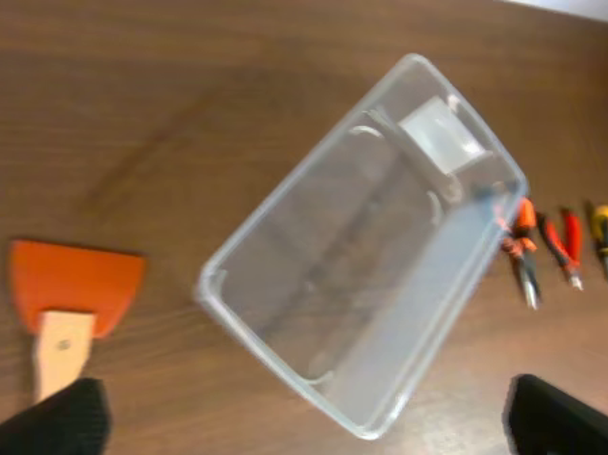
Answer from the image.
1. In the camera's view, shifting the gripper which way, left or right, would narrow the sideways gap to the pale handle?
Left.
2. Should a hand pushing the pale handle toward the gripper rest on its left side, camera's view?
Yes.
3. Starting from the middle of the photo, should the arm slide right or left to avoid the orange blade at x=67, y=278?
Right.
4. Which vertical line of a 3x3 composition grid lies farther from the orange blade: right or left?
Right.
